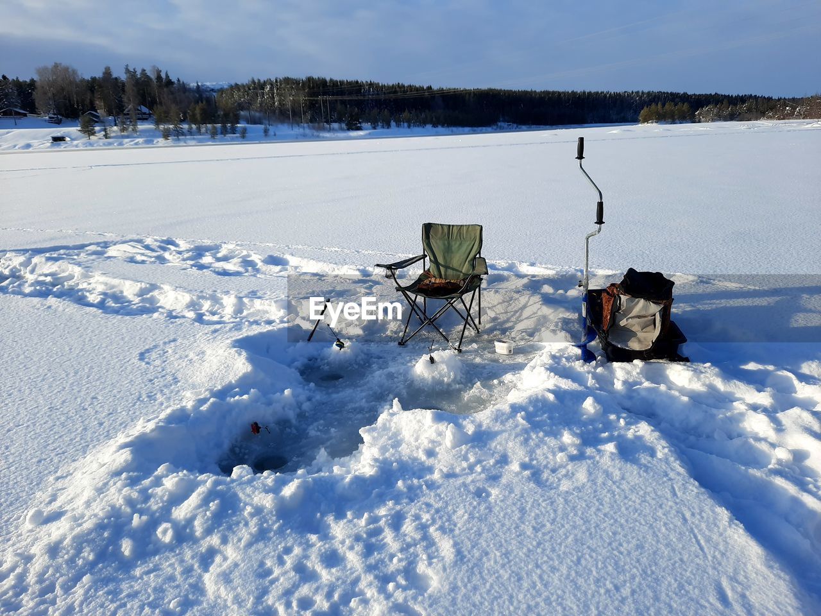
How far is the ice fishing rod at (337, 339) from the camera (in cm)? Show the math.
Endpoints: (328, 300), (309, 341)
True span ≈ 31.4 cm
Apparent span = sqrt((328 - 309)^2 + (341 - 300)^2) = 45 px
Focal length ≈ 510 px
Depth = focal length * true span / apparent span = 510 * 31.4 / 45 = 355.9 cm
